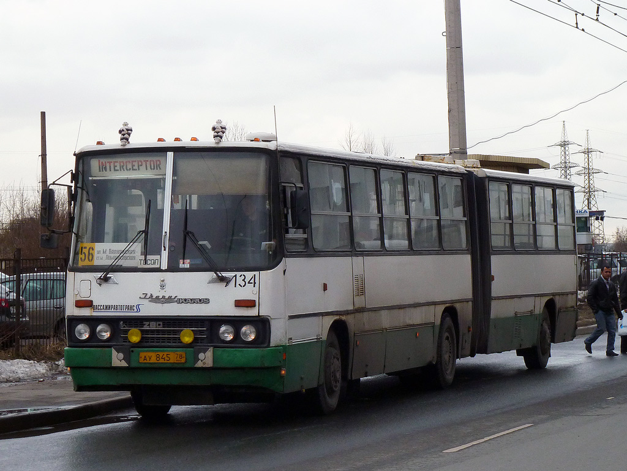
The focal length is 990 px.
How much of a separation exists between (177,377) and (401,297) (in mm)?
3928

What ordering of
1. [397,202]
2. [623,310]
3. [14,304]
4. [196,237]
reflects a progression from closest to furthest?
[196,237] → [397,202] → [14,304] → [623,310]

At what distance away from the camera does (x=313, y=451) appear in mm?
8891

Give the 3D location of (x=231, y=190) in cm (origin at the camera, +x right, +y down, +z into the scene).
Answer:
(-83, -46, 1010)

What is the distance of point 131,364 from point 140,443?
0.84 metres

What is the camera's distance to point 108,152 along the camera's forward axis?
1055cm

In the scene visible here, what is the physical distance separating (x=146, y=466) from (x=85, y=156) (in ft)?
12.4

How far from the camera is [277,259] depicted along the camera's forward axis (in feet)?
32.7

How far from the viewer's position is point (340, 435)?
9.88 m

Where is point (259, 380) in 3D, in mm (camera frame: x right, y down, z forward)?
(-538, 1437, 9836)

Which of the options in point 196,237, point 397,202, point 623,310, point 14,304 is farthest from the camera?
point 623,310

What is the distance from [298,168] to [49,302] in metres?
7.28

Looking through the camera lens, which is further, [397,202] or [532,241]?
[532,241]

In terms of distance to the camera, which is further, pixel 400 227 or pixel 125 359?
pixel 400 227

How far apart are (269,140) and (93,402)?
382 centimetres

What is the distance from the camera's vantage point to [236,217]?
32.8 feet

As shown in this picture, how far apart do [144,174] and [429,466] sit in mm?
4332

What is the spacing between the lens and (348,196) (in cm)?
1177

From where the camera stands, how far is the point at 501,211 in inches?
628

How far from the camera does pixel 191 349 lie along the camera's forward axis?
32.3ft

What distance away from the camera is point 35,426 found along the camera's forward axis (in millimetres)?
10523

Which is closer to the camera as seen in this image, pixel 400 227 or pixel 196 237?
pixel 196 237

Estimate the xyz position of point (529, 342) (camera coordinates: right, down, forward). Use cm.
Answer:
(363, 179, 1662)
